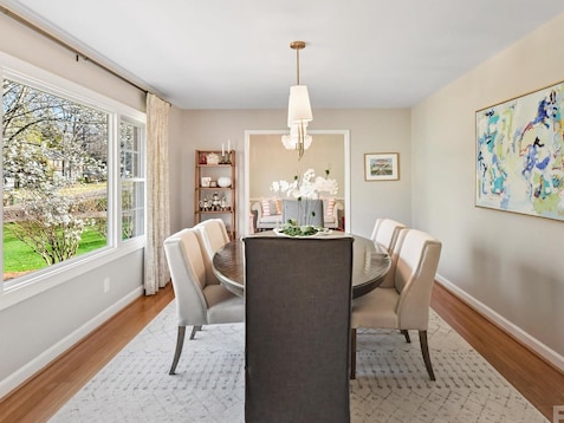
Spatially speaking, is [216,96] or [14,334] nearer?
[14,334]

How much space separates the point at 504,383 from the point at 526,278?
2.97ft

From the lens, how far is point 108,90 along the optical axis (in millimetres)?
3498

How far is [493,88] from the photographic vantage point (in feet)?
10.3

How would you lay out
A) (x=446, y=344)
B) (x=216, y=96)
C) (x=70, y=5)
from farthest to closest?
(x=216, y=96) → (x=446, y=344) → (x=70, y=5)

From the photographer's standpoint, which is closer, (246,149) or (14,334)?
(14,334)

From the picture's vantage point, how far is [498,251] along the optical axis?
3180 mm

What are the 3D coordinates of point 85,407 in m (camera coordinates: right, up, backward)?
(-1.12, -1.11, -2.20)

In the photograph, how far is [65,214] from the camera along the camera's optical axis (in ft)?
10.2

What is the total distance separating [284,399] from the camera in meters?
1.67

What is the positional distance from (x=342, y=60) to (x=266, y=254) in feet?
7.84

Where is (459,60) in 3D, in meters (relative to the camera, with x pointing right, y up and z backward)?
(1.65, 1.40, -3.25)

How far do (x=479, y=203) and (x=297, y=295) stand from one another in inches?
104

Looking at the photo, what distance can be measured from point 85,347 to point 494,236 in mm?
3541

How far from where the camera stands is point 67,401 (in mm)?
2274

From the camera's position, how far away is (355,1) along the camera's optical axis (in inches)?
84.3

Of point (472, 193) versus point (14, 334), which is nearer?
point (14, 334)

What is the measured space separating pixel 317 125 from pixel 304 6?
10.5 feet

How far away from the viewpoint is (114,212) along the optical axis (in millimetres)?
3723

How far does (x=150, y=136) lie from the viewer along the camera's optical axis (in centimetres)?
421

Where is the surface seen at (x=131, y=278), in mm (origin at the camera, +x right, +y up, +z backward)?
(-1610, -708, -4057)

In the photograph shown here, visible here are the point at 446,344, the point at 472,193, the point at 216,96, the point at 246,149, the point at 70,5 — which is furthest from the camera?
the point at 246,149

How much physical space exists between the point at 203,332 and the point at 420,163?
143 inches
